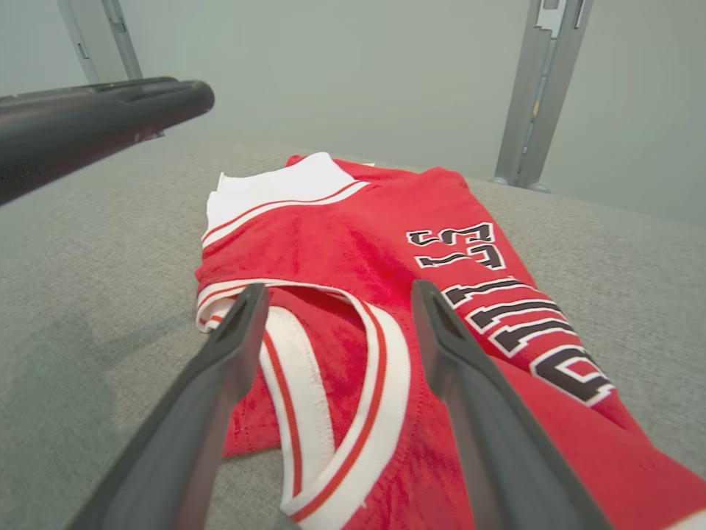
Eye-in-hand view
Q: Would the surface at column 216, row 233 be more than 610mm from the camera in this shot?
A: no
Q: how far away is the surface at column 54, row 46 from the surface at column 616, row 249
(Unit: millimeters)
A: 1137
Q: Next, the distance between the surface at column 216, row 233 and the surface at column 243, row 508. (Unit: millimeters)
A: 188
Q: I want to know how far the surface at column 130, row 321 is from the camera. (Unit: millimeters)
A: 222
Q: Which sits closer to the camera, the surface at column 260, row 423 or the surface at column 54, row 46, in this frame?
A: surface at column 260, row 423
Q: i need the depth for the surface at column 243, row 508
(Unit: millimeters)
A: 144
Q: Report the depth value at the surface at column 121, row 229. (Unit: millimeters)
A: 306
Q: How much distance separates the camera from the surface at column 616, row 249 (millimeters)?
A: 273
